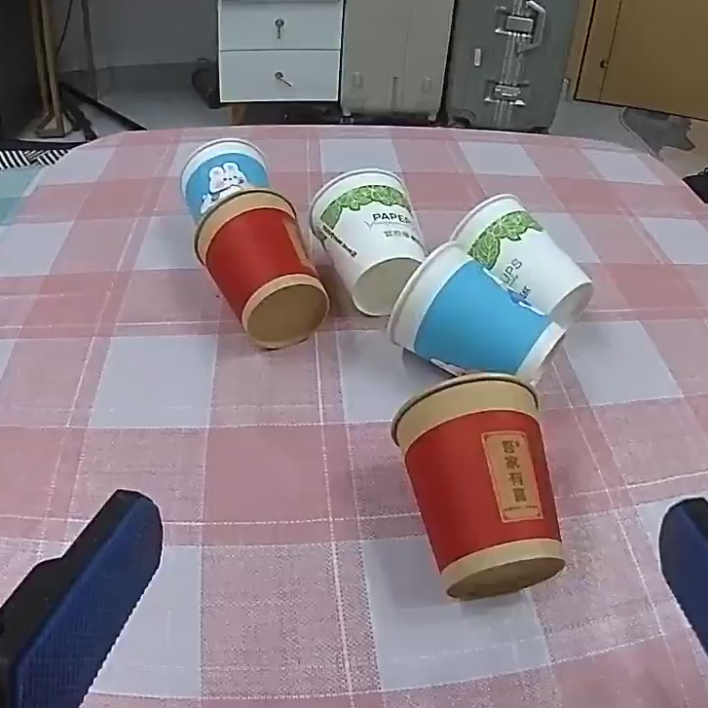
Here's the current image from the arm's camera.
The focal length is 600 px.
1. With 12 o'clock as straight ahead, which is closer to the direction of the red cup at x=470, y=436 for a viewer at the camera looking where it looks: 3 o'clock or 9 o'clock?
3 o'clock
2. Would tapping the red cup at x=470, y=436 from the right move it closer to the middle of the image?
Yes
